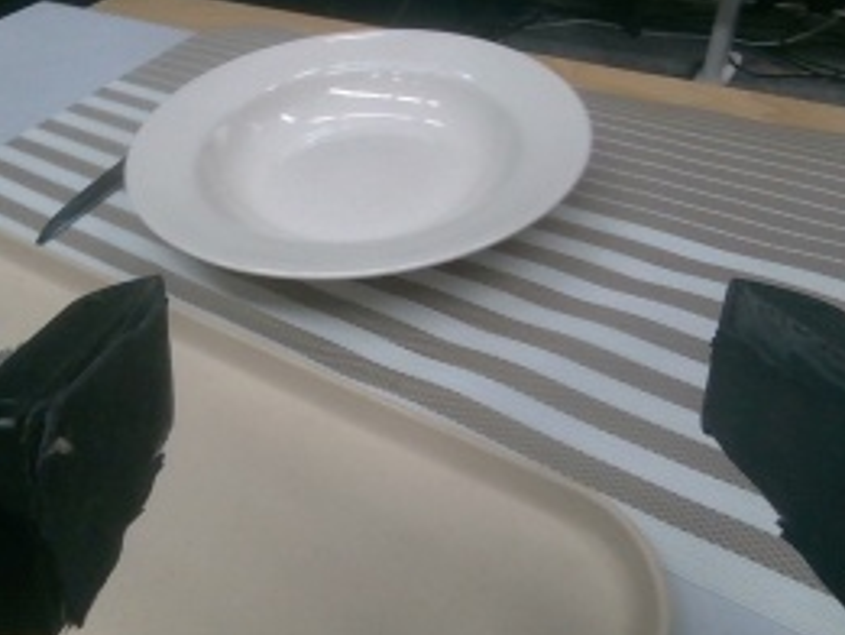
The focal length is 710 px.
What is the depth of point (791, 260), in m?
0.289
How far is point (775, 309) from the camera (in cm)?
7.7
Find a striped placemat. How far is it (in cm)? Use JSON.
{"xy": [539, 338], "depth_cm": 26.8}
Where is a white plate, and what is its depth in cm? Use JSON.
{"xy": [357, 153], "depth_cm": 36.4}
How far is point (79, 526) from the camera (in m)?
0.068
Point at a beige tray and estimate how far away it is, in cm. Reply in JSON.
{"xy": [348, 542], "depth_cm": 21.2}
